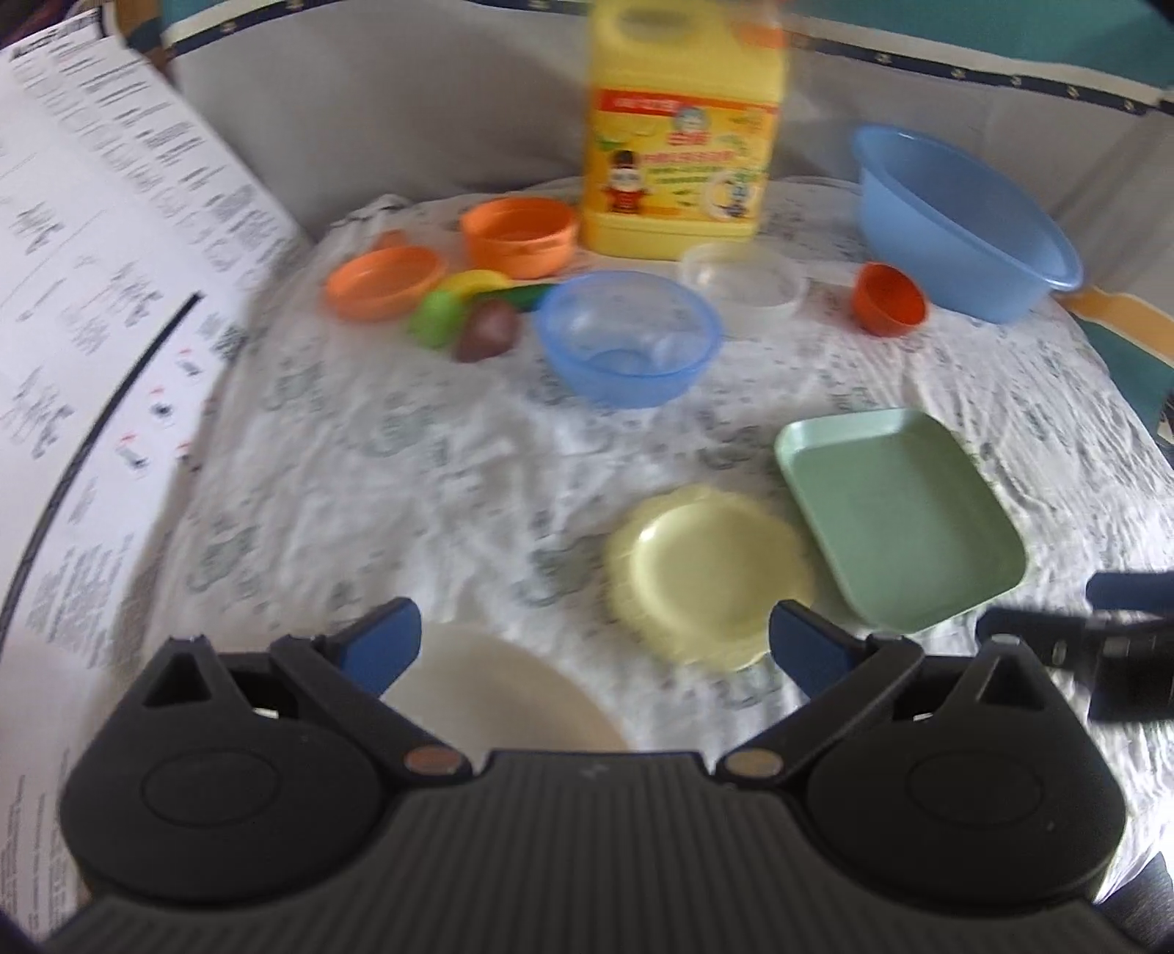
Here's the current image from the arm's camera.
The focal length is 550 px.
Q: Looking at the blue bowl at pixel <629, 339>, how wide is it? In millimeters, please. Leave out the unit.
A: 103
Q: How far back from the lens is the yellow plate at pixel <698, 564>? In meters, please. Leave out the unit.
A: 0.254
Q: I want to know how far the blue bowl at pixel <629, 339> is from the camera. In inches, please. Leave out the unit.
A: 14.1
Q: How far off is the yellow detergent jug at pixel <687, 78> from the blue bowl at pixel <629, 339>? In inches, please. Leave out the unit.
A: 8.0
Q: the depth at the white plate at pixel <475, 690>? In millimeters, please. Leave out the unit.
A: 203
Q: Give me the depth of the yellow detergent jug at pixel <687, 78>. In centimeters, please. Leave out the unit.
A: 31.3
